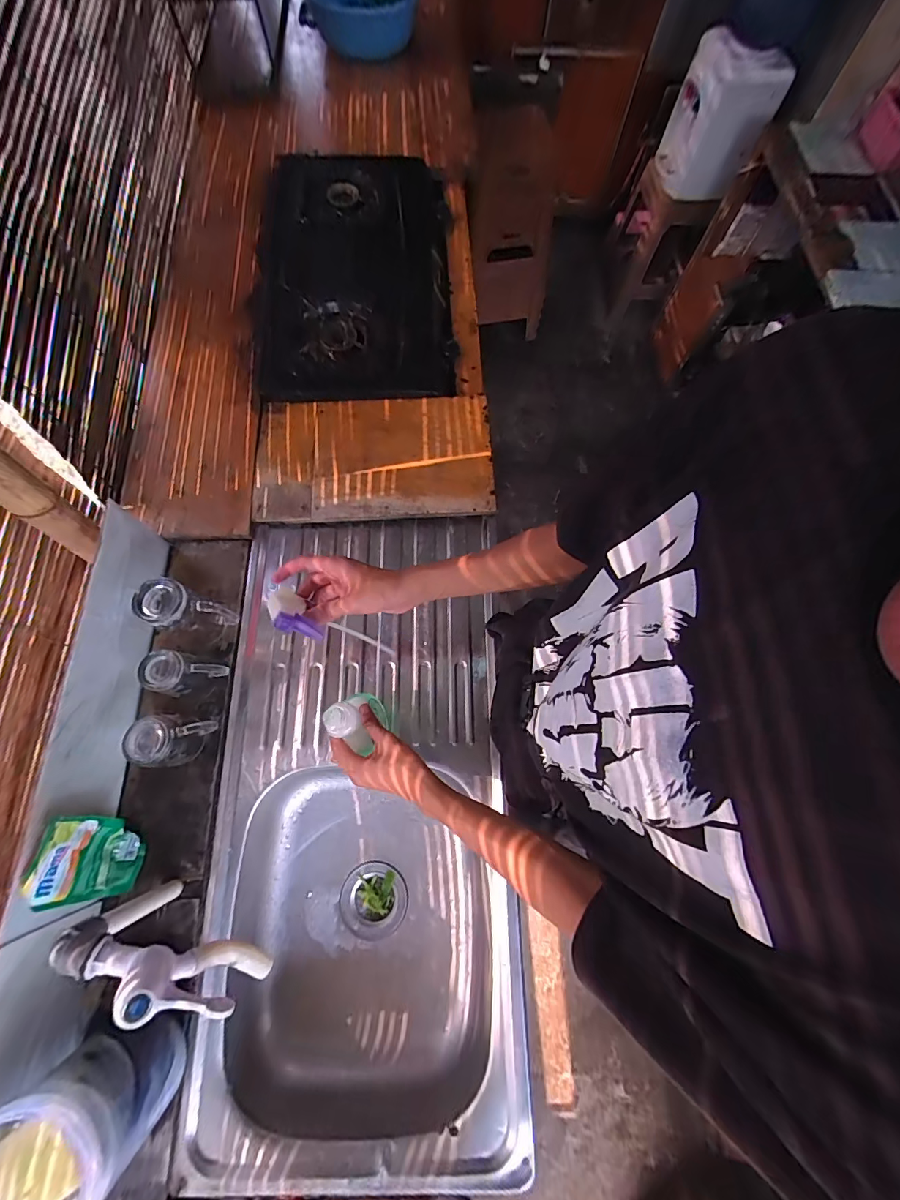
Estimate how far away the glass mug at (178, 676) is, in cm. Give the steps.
Edge pixels: (138, 667), (223, 686)
Actual size ≈ 12.9 cm
Size in pixels = √((223 − 138)² + (686 − 667)²) = 87 px
Focal length ≈ 420 px
Depth = focal length × actual size ÷ size in pixels = 420 × 12.9 ÷ 87 = 62.3 cm
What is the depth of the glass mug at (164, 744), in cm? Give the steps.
Edge pixels: (125, 733), (216, 732)
Actual size ≈ 12.6 cm
Size in pixels = √((216 − 125)² + (733 − 732)²) = 91 px
Depth = focal length × actual size ÷ size in pixels = 420 × 12.6 ÷ 91 = 58.2 cm
